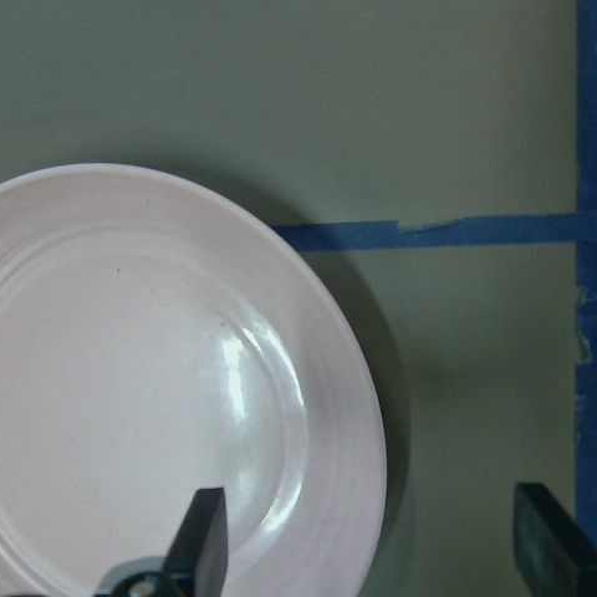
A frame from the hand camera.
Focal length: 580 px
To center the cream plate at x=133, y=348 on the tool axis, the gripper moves 84mm left and 33mm up.
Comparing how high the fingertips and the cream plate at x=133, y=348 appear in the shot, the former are lower.
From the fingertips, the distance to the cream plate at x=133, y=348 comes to 110mm.
